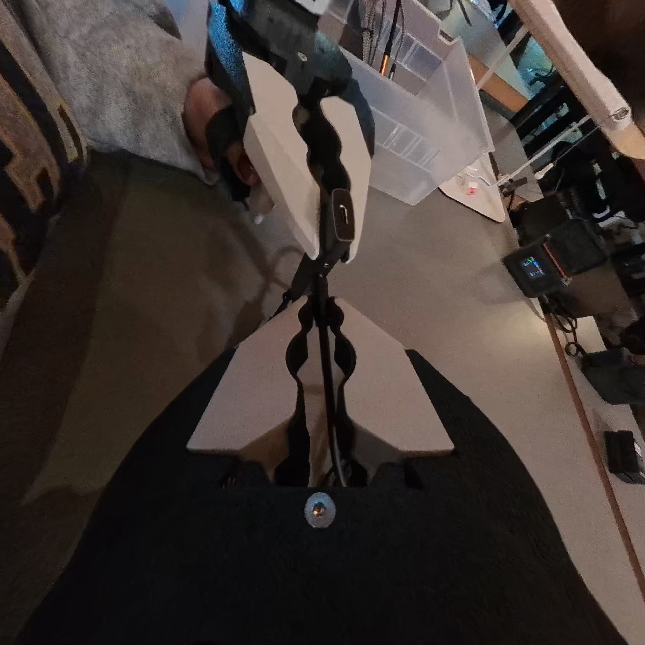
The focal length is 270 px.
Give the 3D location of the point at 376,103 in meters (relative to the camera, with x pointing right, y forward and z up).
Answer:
(0.049, 0.244, 0.197)

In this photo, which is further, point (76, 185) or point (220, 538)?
point (76, 185)

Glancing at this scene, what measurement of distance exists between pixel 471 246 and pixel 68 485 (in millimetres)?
473

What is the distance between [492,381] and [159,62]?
0.406 m

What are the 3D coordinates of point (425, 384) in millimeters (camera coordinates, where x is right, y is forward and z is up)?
(31, 82, -19)

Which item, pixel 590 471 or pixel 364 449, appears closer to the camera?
pixel 364 449

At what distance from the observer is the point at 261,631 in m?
0.038

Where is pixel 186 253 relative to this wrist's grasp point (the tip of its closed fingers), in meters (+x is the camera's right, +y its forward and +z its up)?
(-0.103, 0.052, 0.039)

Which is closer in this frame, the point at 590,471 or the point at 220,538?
the point at 220,538

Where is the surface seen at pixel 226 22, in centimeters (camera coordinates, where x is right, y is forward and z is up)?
(-4.6, 12.8, 14.2)

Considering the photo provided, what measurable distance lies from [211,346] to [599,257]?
507 mm

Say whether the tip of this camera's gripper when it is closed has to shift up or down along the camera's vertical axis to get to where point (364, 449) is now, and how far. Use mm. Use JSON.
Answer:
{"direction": "down", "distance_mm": 47}

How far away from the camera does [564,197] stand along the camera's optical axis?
518 millimetres

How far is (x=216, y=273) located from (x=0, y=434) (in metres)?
0.143

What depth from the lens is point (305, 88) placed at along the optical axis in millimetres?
152

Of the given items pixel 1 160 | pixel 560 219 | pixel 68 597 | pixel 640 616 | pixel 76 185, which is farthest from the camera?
pixel 560 219

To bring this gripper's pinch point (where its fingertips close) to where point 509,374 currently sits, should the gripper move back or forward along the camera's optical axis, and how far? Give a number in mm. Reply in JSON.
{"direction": "forward", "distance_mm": 182}

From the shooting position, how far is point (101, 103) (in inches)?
6.70

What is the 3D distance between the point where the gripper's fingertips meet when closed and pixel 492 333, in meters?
0.295

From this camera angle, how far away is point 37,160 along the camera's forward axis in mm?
130

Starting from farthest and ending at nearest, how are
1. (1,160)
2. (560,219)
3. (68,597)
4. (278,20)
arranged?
(560,219), (278,20), (1,160), (68,597)

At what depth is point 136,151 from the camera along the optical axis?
0.198 meters

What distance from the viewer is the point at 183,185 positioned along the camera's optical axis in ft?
0.731

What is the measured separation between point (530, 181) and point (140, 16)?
2.358 ft

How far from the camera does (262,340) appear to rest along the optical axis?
0.329ft

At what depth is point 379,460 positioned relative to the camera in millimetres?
68

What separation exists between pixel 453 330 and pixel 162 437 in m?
0.314
